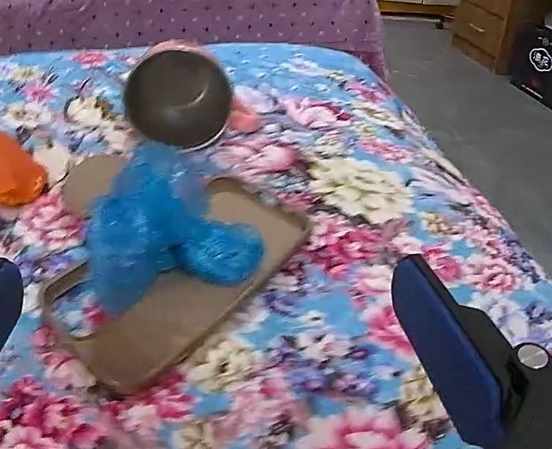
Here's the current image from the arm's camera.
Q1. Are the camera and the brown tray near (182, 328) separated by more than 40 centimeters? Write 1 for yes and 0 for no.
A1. 0

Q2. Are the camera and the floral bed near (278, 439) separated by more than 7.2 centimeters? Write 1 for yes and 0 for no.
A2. 1

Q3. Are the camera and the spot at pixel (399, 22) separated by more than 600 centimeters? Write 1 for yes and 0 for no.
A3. 0

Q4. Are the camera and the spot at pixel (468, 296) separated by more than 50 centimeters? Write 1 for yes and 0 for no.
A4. 0

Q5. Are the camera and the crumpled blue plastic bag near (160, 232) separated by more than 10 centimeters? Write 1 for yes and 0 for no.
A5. 1

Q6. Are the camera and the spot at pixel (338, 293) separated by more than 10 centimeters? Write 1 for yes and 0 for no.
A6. 1

